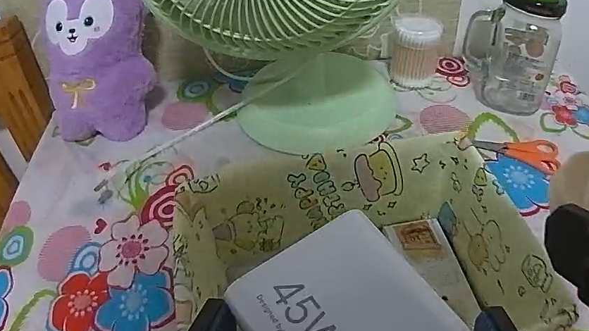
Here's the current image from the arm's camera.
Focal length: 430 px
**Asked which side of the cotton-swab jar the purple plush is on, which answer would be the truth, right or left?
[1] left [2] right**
[1] left

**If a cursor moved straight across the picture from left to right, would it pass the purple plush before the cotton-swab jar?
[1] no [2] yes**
[2] yes

